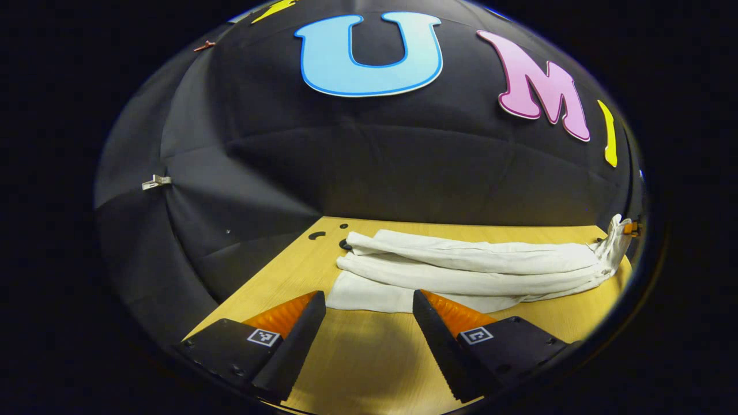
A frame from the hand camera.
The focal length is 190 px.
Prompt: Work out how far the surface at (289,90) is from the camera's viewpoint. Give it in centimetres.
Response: Maybe 29.0 cm.

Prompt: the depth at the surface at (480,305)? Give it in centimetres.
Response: Close to 20.5 cm.

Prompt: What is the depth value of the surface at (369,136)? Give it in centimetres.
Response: It's about 34.1 cm away.

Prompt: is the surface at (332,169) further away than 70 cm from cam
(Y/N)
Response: N

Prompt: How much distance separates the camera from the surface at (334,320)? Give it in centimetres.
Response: About 21.4 cm.

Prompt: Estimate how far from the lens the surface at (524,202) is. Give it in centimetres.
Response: About 34.5 cm.

